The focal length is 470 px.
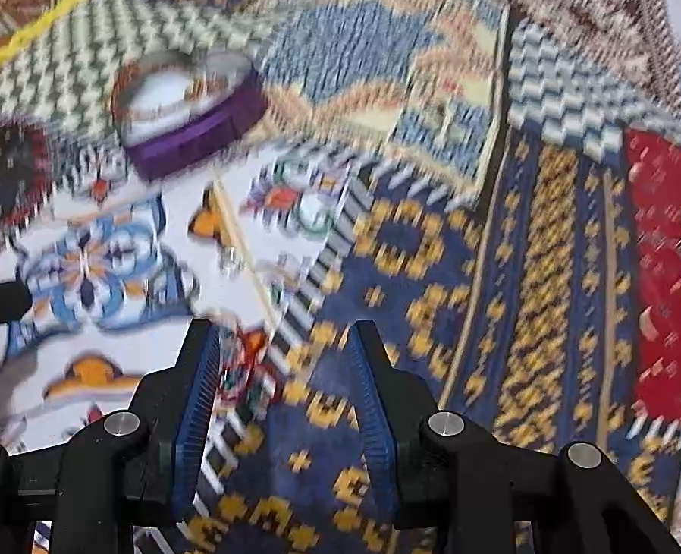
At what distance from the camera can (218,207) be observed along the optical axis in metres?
0.211

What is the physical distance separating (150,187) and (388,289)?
0.160m

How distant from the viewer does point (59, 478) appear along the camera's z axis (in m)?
0.060

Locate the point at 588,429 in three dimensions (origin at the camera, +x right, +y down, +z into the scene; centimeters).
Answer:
(10.2, 6.4, 16.5)

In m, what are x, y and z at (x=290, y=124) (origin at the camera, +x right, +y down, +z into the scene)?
(-0.029, -0.090, 0.268)

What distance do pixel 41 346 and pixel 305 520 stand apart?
4.86 inches

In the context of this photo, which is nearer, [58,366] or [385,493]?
[385,493]

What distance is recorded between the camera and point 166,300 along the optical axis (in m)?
0.185

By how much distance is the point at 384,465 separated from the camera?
0.082m

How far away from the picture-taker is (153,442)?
0.074 meters

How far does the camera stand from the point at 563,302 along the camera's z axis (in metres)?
0.204

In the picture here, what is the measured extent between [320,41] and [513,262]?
0.695 ft

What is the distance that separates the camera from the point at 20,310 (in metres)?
0.141

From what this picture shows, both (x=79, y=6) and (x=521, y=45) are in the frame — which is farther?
(x=79, y=6)

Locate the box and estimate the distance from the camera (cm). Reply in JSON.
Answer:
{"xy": [186, 114], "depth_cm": 25.4}

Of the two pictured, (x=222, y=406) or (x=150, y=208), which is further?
(x=150, y=208)

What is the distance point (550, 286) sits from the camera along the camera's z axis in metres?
0.209

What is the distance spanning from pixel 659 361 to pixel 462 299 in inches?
4.22
